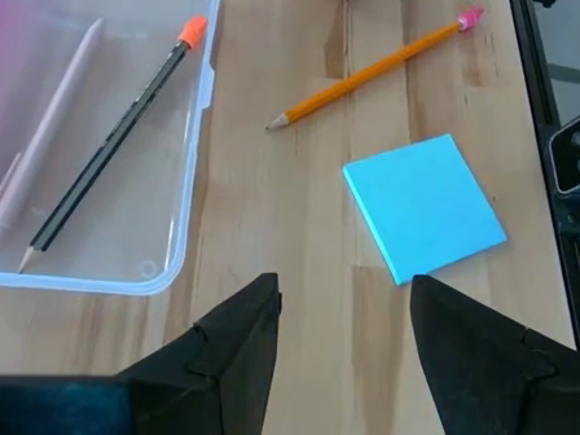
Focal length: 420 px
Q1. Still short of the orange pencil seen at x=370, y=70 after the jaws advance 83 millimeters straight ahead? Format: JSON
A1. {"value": true}

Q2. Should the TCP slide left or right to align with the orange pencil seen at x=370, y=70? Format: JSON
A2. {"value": "right"}

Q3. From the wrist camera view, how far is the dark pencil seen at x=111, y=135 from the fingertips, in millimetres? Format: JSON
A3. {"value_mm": 175}

